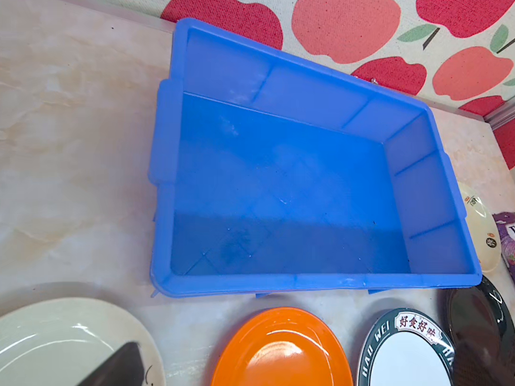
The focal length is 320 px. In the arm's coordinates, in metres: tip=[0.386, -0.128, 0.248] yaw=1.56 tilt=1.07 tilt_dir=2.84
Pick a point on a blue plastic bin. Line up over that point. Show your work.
Blue plastic bin: pixel (301, 173)
Spot straight below the gripper: (167, 368)
Offset right in the image ≈ 0.127 m
Offset up in the image ≈ 0.210 m
Image right, in the arm's axes = (cos(yaw), sin(yaw)) = (cos(1.56), sin(1.56)) = (0.011, 1.000)
Image up, in the arm's axes = (-sin(yaw), cos(yaw)) = (-1.000, 0.011)
Move = offset right × image right + offset up × image up = 0.127 × (0.011, 1.000) + 0.210 × (-1.000, 0.011) = (-0.209, 0.129) m
Goal = tip + move = (0.386, -0.128) + (-0.209, 0.129) = (0.177, 0.001) m
Distance to move = √((-0.209)² + 0.129²) = 0.246 m
Lined up already (within 0.02 m)? 0.246 ≥ 0.02, so no
